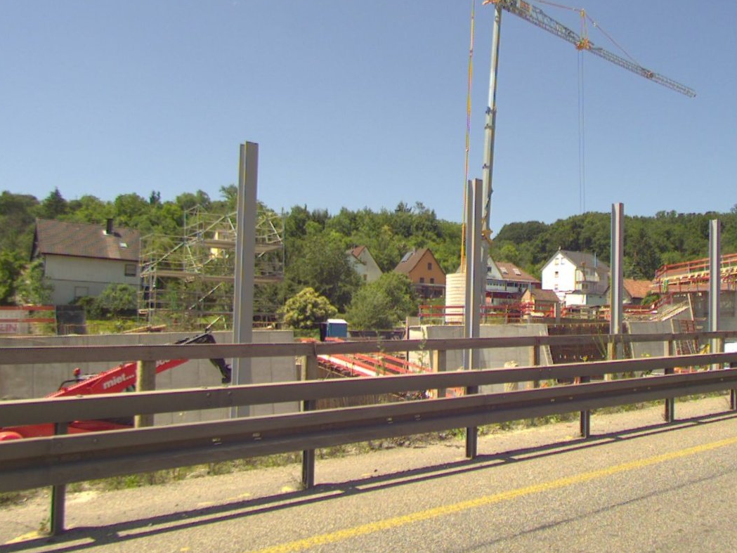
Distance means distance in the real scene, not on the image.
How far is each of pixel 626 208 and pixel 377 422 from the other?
69.8 ft

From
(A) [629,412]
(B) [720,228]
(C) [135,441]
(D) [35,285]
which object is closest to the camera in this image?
(A) [629,412]

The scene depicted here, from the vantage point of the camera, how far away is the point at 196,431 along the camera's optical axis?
19.5 m

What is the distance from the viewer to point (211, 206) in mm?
41610

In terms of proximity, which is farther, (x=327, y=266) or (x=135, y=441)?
(x=327, y=266)

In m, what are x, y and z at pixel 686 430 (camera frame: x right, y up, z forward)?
(4.07, -1.89, 8.62)

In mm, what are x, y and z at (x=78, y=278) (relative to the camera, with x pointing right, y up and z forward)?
(-32115, -337, 79859)

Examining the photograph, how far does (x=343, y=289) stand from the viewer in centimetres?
7728

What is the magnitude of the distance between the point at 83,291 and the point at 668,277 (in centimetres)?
6212

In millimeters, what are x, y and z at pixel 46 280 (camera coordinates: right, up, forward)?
(-34809, -497, 78199)

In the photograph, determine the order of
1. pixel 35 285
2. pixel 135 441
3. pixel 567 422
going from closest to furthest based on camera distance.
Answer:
pixel 567 422
pixel 135 441
pixel 35 285

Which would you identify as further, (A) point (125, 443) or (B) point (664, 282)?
(B) point (664, 282)

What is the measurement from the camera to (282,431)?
21.6m

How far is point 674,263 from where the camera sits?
63.9m

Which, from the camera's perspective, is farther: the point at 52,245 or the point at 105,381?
the point at 52,245

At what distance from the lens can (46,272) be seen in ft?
257

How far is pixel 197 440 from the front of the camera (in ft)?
63.8

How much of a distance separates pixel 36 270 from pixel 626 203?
74.2 metres

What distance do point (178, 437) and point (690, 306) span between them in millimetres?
51310

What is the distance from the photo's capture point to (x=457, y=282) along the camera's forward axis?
56408mm

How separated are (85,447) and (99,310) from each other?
6495cm

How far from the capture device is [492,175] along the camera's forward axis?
59.8 m

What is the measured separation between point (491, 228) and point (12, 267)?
175ft
